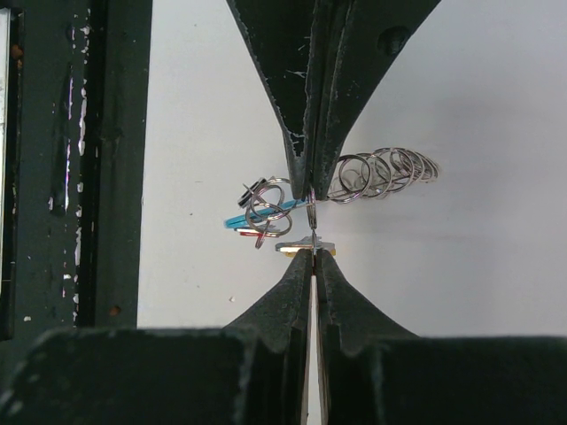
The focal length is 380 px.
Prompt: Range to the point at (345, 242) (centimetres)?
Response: ~31.9 centimetres.

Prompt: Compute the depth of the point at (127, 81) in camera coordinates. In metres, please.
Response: ~0.302 metres.

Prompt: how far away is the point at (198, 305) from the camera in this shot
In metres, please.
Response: ~0.305 metres.

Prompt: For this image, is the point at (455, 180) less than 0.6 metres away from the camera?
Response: Yes.

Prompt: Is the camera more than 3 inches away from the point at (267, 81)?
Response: Yes.

